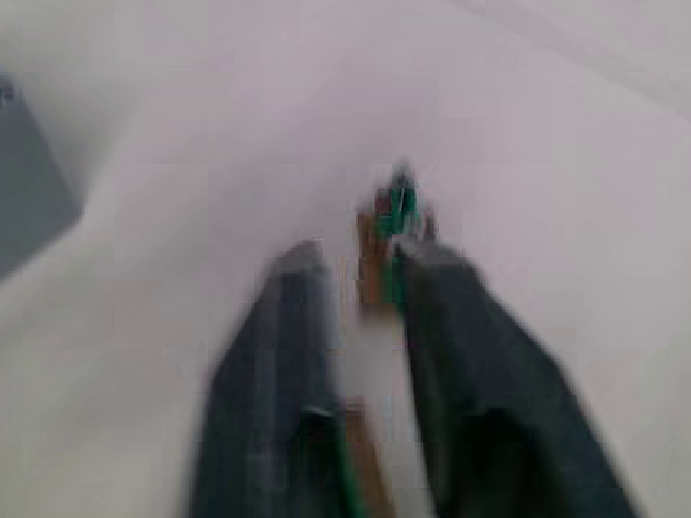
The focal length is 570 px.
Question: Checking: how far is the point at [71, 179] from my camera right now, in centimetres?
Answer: 18.7 cm.

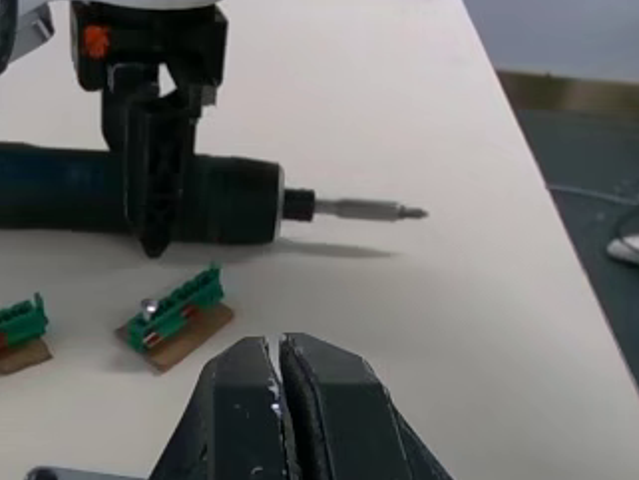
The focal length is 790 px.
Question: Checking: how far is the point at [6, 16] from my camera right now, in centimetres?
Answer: 27.2 cm.

